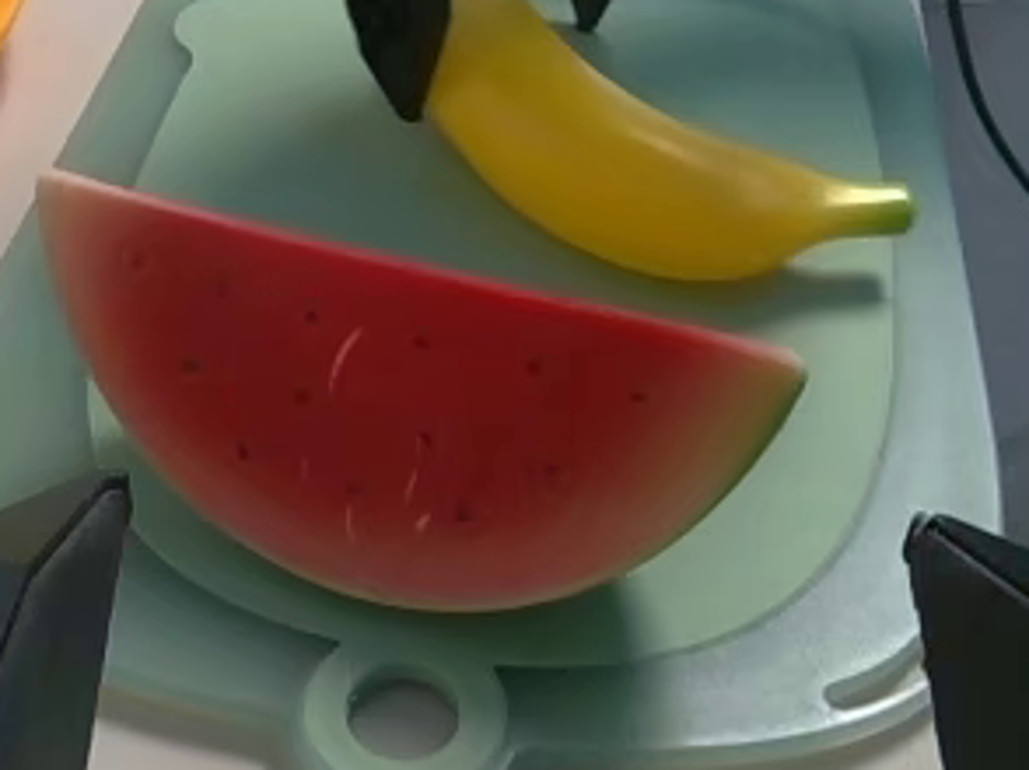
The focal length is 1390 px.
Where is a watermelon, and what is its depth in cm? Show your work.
Location: (404, 397)
Edge pixels: (82, 353), (711, 506)
Span in pixels = √((711 - 82)² + (506 - 353)²) = 647 px
Real span ≈ 10.8 cm
Depth = focal length × real span / span in pixels = 1390 × 10.8 / 647 = 23.2 cm
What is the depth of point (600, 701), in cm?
23.0
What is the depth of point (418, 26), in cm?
31.5
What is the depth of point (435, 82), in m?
0.33
